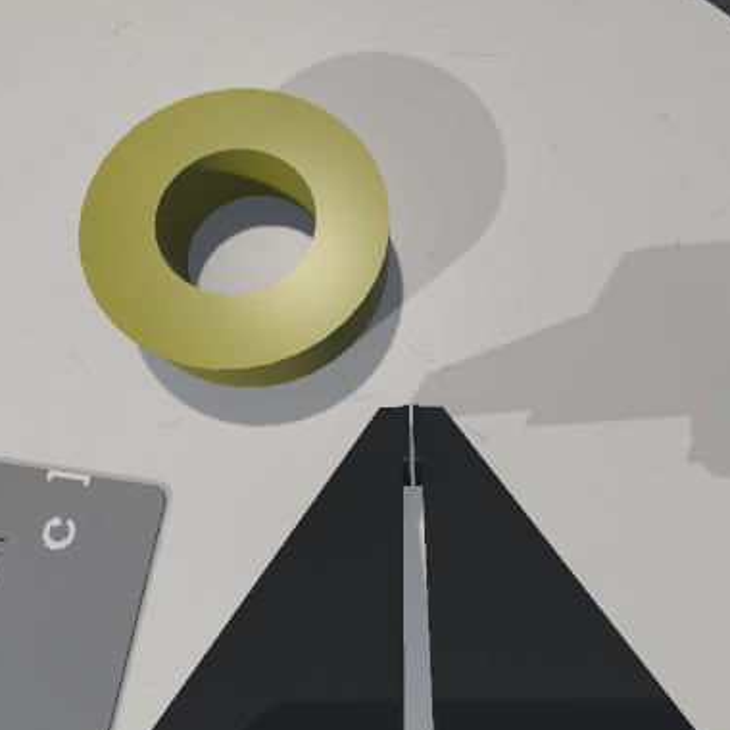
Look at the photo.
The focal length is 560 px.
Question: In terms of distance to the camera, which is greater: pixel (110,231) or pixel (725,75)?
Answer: Pixel (725,75)

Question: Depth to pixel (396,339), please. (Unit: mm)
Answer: 125 mm

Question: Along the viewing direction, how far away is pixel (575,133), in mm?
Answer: 135 mm

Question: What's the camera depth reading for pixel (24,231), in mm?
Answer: 134 mm

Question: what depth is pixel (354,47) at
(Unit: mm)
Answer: 142 mm

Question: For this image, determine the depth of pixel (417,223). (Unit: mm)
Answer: 131 mm

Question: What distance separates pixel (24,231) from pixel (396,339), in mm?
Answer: 90 mm

